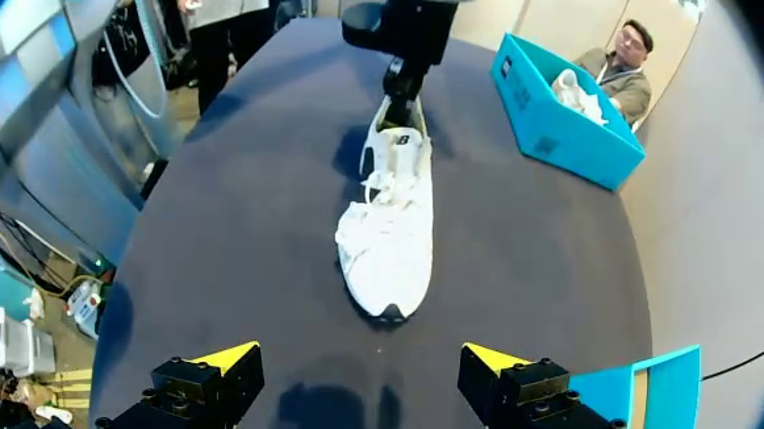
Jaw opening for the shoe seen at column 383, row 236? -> Probably around 10.1 cm.
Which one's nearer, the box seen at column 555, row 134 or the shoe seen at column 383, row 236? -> The shoe is closer.
